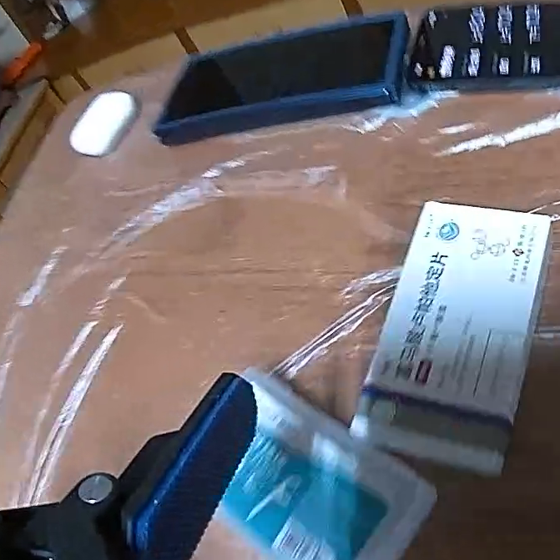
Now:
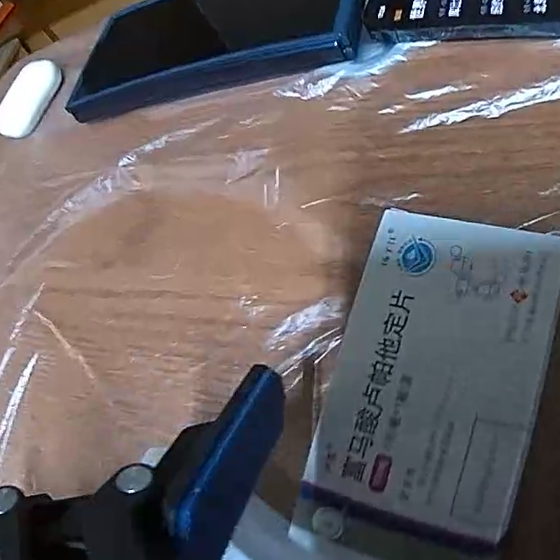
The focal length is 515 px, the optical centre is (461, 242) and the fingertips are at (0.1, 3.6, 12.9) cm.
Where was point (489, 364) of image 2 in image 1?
[499, 296]
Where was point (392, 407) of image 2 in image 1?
[432, 326]
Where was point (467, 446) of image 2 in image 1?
[484, 351]
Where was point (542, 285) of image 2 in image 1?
[534, 245]
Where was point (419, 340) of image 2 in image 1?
[451, 282]
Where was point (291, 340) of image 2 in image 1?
[354, 297]
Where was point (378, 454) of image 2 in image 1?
[422, 359]
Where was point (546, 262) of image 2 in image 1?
[536, 230]
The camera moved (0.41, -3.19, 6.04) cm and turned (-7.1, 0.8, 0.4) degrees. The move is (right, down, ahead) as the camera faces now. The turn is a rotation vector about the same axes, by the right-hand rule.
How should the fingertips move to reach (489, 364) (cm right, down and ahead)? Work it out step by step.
Same point in image 1: (499, 296)
Lens distortion: small
With the camera's turn undone = (499, 296) rotated by (7.1, -0.8, -0.4) degrees = (492, 232)
Shift in y = 232 − 364 = -132 px
Pixels from centre = 232 − 242 = -10 px
Depth = (focal length × move down − pixels from centre × move ahead) / shift = (515 × (-3.19) − (-10) × 6.04) / (-132) = (-1642.85 − (-60.4)) / (-132) = -1582.45 / (-132) = 12.0 cm
Right of the camera = (x − centre x) × depth / focal length = (489 − 461) × 12.0 / 515 = 0.7 cm
Down from the camera = (y − centre y) × depth / focal length = (364 − 242) × 12.0 / 515 = 2.8 cm
From the fingertips = (right, down, depth) − fingertips = (0.7, 2.8, 12.0) − (0.1, 3.6, 12.9) = (0.6, -0.8, -0.9) cm
Between the fingers? yes
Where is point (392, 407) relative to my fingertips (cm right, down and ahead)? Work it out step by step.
Same point in image 1: (432, 326)
Lens distortion: small
With the camera's turn undone = (432, 326) rotated by (7.1, -0.8, -0.4) degrees = (426, 262)
Shift in y = 262 − 407 = -145 px
Pixels from centre = 262 − 242 = 20 px
Depth = (focal length × move down − pixels from centre × move ahead) / shift = (515 × (-3.19) − 20 × 6.04) / (-145) = (-1642.85 − 120.8) / (-145) = -1763.65 / (-145) = 12.2 cm
Right of the camera ≈ -1.7 cm
Down from the camera ≈ 4.1 cm
From the fingertips = (right, down, depth) − fingertips = (-1.7, 4.1, 12.2) − (0.1, 3.6, 12.9) = (-1.8, 0.5, -0.7) cm
Between the fingers? yes
